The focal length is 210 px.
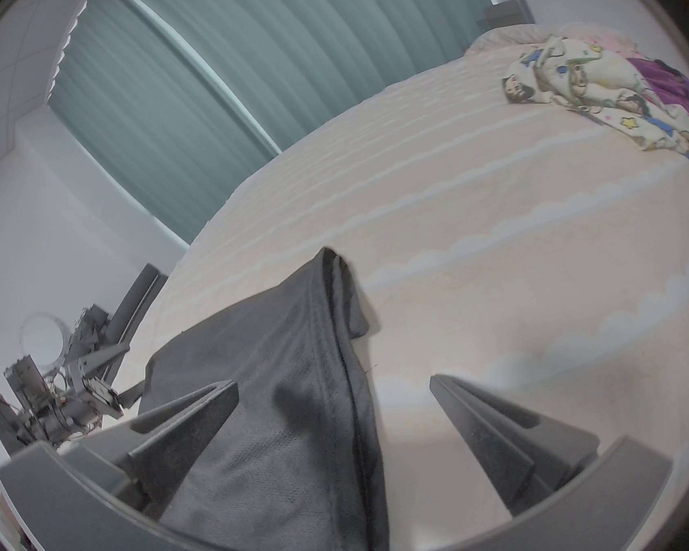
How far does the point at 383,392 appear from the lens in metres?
0.095

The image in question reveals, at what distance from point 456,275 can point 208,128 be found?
1.797 m

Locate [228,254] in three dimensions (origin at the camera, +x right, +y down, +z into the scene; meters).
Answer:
(-0.224, -0.041, 0.372)

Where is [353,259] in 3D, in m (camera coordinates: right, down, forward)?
(0.007, -0.013, 0.170)

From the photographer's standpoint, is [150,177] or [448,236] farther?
[150,177]

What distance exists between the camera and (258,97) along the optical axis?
102.9 centimetres

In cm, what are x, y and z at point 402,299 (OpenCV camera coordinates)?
(3.5, 1.4, 12.5)

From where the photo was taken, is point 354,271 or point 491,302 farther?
point 354,271

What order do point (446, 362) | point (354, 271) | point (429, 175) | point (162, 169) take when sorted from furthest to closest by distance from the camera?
point (162, 169) → point (429, 175) → point (354, 271) → point (446, 362)

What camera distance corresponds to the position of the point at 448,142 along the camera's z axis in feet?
0.681

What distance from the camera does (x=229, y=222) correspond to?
1.875ft

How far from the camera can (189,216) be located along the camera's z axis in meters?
1.712

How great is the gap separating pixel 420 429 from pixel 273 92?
160.5 cm

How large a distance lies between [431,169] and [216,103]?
1.631 meters

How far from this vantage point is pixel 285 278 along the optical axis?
20.7 centimetres

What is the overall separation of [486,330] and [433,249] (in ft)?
0.209

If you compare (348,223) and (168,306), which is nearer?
(348,223)

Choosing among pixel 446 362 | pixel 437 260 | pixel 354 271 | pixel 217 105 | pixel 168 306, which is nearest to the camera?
pixel 446 362

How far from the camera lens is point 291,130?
4.009ft

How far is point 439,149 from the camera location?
0.208m

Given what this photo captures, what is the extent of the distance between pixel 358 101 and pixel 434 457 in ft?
5.055

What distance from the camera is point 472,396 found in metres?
0.064

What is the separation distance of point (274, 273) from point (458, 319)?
0.611 feet
